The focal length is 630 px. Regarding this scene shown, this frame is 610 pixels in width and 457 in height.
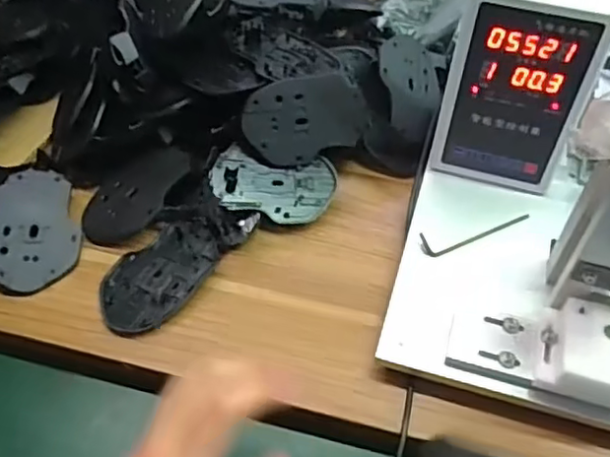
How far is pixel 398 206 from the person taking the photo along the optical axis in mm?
590

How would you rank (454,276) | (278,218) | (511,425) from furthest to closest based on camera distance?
(278,218) > (454,276) > (511,425)

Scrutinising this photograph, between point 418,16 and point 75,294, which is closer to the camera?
point 75,294

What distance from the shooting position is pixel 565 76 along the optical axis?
1.566 feet

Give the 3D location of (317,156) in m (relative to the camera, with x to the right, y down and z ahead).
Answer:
(0.012, -0.066, 0.571)

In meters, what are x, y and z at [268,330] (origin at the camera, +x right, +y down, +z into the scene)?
(-0.027, 0.075, 0.462)

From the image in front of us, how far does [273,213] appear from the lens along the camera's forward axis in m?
0.550

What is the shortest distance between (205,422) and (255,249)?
0.766 ft

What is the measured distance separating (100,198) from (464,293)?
0.331 m

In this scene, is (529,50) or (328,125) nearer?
(529,50)

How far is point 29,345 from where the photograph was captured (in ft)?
1.605

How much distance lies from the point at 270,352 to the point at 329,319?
0.200ft

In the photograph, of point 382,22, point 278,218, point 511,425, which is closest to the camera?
point 511,425

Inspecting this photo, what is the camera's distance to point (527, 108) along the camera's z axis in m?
0.506

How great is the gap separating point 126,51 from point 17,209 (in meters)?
0.167

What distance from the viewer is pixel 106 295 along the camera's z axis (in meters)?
0.510

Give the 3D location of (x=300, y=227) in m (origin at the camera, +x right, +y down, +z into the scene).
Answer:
(-0.004, -0.001, 0.565)

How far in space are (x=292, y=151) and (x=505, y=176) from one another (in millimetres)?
190

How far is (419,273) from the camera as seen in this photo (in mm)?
499

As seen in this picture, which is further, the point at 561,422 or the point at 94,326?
the point at 94,326

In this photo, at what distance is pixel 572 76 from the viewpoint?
47.5 centimetres

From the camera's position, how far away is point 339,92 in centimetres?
56.8

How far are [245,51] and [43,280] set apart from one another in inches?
10.91
